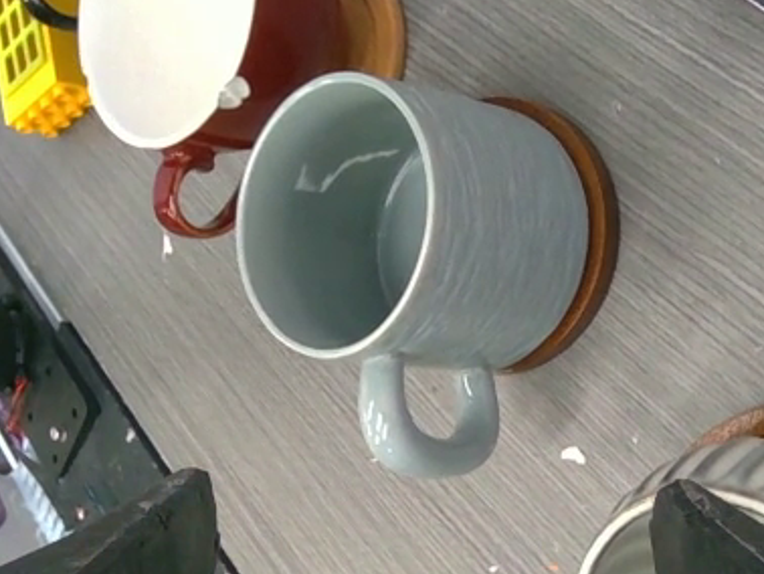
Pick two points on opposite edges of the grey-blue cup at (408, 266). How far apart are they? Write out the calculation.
Actual size ≈ 12.0 cm
Opposite edges: (244, 177), (543, 339)
Apparent size = √((543 - 244)² + (339 - 177)²) = 340 px
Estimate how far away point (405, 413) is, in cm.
28.2
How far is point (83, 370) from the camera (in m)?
0.547
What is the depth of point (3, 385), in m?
0.576
